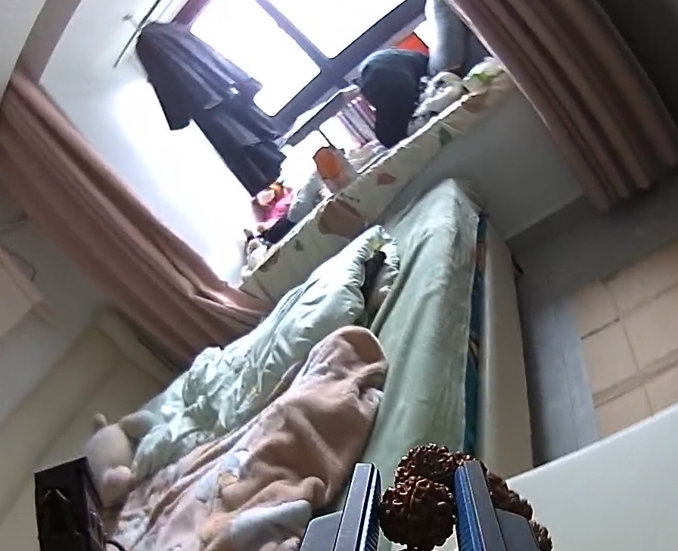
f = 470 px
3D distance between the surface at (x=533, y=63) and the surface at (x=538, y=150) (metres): 0.37
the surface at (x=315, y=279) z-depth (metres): 1.20
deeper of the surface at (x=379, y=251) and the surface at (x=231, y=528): surface at (x=379, y=251)
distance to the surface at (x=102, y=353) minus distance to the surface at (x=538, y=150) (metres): 0.82
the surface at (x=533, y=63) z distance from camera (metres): 1.32
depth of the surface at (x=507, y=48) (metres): 1.32
